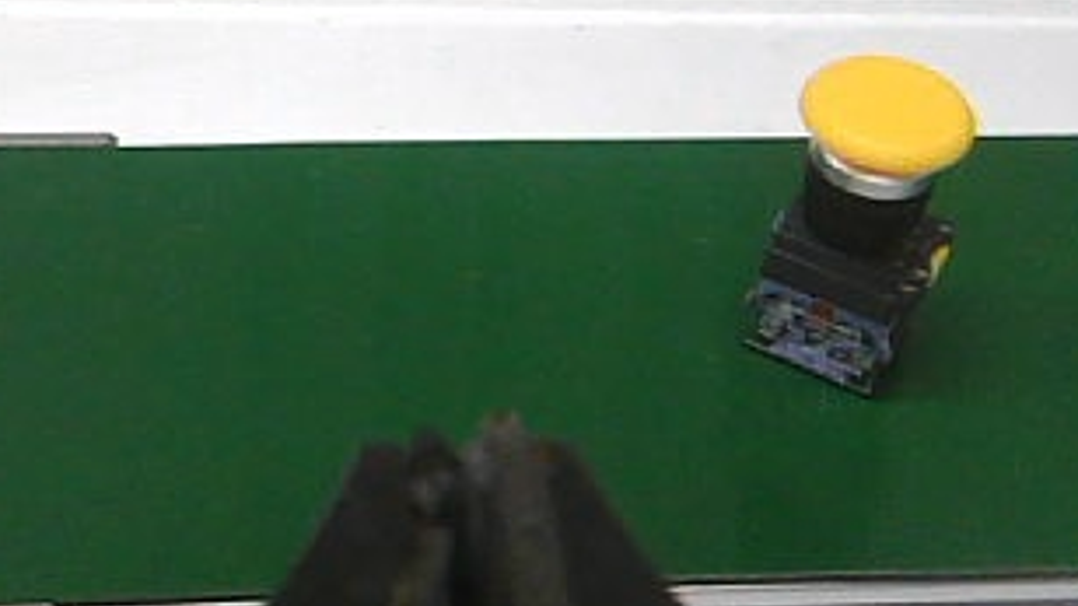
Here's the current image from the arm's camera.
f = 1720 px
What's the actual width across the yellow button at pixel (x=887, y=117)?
Close to 3.9 centimetres.
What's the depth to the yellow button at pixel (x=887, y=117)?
It's 38.8 centimetres away.
